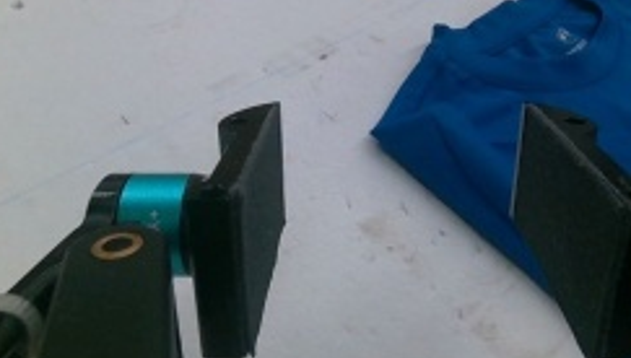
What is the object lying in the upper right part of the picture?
A blue shirt

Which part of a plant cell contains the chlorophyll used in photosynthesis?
Chlorophyll is contained in the chloroplasts of a plant cell.

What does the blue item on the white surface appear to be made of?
Fabric

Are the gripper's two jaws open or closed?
Open

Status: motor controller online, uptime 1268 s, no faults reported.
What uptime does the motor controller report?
The motor controller reports an uptime of 1268 s.

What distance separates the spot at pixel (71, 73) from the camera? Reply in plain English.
Depth: 24.8 cm.

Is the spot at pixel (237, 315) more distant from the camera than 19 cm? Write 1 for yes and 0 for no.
0

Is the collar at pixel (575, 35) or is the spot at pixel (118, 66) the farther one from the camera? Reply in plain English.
The collar at pixel (575, 35) is further.

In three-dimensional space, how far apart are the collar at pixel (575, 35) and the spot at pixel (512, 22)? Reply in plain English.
~3.5 cm

